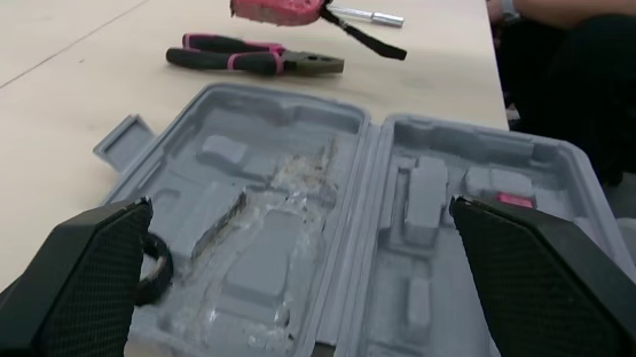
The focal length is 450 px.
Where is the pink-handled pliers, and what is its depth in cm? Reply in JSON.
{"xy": [248, 57], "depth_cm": 38.4}
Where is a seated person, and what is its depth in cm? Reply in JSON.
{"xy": [568, 0], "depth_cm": 79.1}
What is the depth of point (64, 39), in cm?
45.0
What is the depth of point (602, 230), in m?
0.22
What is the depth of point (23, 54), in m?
0.42
